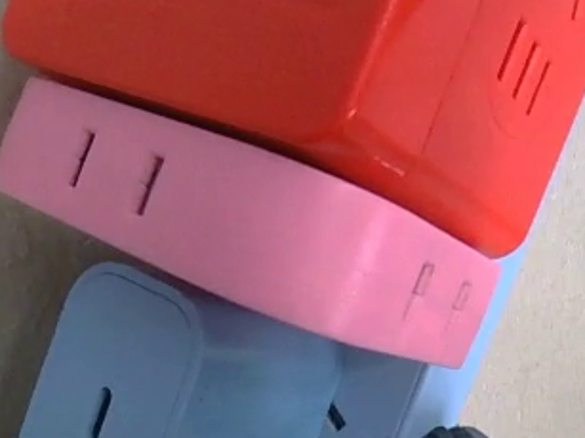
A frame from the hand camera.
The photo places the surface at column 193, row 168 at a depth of 9.1 cm.
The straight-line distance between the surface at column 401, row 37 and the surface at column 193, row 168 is 2.6 cm.
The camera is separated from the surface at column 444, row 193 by 9.8 cm.
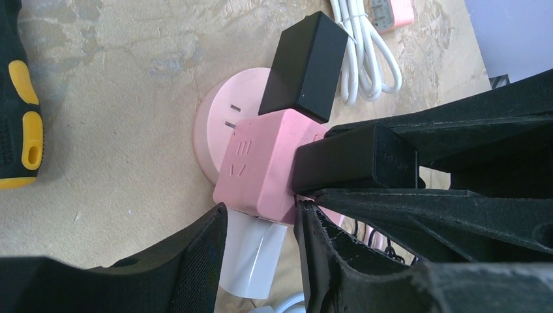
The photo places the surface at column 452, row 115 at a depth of 11.1 cm.
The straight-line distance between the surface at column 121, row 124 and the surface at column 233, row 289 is 12.4 cm.
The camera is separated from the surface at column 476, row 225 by 9.3 cm.
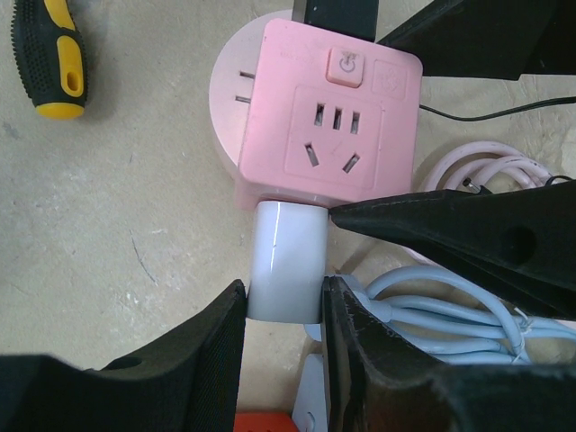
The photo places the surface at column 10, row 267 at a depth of 22.1 cm.
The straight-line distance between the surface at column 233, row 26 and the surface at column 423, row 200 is 17.2 cm.
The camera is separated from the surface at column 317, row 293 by 13.5 cm.
